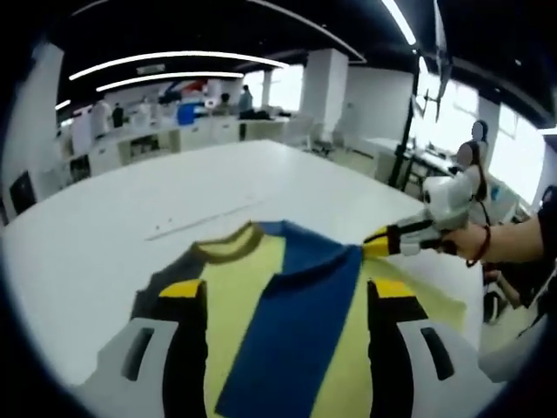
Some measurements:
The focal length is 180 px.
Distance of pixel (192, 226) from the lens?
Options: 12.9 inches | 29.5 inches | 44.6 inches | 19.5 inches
12.9 inches
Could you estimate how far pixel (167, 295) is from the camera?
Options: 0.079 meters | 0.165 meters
0.079 meters
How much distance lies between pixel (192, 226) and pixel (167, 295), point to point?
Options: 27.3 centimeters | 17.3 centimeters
27.3 centimeters
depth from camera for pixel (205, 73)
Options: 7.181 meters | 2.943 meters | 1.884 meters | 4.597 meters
4.597 meters
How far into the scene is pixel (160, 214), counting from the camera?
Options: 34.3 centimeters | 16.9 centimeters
34.3 centimeters
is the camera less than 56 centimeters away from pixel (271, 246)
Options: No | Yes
Yes
